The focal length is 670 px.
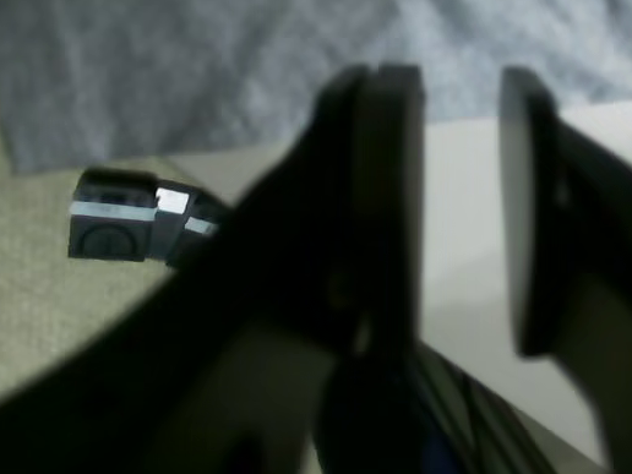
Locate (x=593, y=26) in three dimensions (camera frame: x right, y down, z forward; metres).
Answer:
(0.091, -0.070, 0.204)

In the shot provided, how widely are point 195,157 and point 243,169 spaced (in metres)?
0.01

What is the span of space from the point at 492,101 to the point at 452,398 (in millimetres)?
631

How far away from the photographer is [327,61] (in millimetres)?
195

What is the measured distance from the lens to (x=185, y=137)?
199 mm

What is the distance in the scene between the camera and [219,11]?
0.605ft

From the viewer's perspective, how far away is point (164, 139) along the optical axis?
198mm

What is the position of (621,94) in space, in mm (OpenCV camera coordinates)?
(107, -49, 217)

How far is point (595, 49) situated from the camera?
0.21 metres

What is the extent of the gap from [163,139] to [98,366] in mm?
139

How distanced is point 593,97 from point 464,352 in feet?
0.35

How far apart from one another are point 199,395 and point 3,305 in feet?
3.52

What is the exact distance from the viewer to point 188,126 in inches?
7.77

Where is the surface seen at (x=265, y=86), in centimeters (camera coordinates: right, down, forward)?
(-1.4, -4.3, 19.5)

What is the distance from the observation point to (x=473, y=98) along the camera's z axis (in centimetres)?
20.8

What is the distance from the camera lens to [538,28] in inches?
7.93

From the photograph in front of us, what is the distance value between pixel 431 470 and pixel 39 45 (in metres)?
0.65

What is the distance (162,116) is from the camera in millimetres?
195
